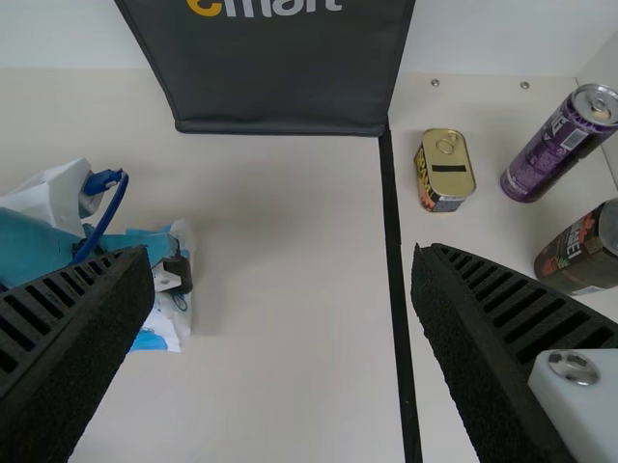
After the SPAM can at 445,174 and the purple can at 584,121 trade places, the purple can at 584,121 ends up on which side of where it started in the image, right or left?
Left.

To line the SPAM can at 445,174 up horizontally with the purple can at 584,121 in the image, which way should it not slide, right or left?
Left.

